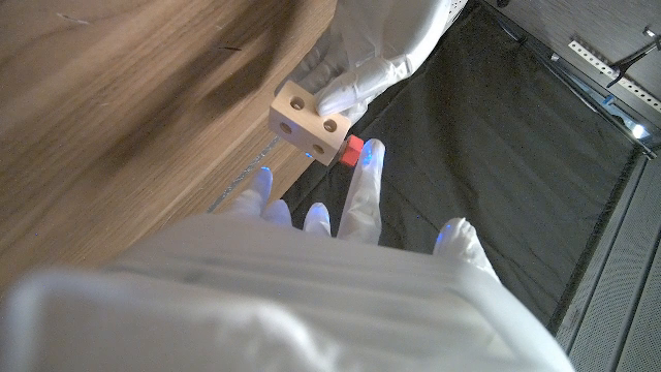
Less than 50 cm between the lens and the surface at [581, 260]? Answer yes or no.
No
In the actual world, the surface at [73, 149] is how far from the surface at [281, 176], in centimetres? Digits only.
38.8
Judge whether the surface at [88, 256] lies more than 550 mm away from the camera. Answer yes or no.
No
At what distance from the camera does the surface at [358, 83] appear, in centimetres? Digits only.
18.5
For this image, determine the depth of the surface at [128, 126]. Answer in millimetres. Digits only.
193
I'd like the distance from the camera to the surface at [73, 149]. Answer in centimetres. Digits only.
17.1
